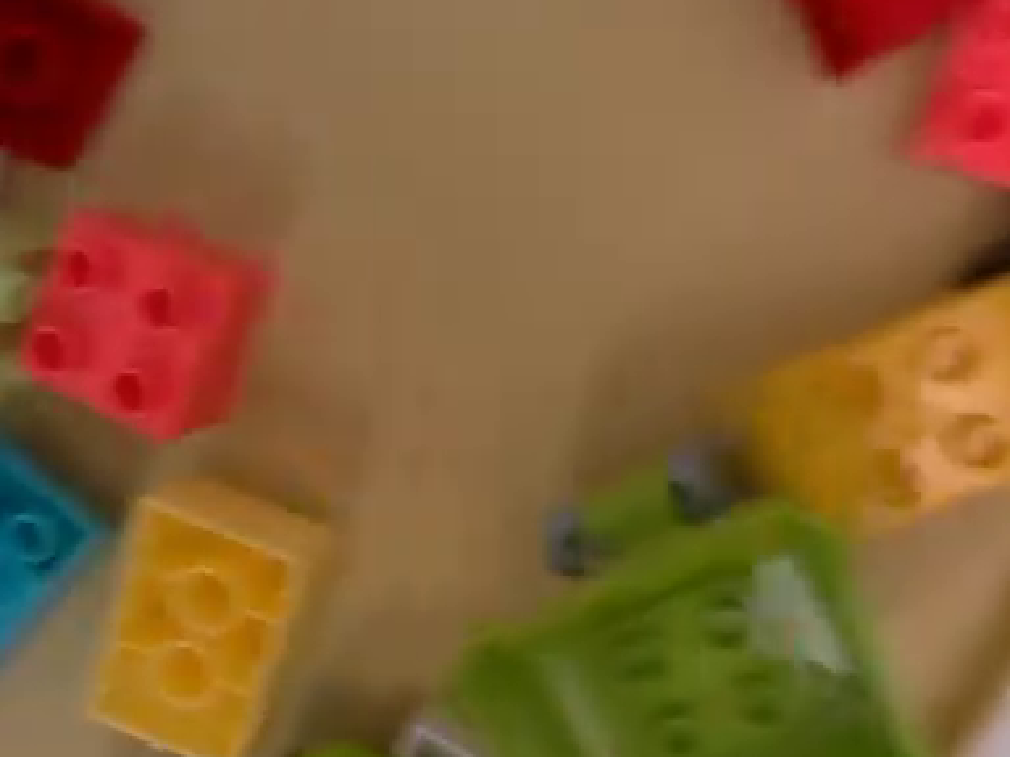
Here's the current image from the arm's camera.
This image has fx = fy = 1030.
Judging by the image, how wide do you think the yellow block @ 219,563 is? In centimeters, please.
3.3 cm
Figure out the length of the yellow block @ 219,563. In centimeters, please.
5.2 cm
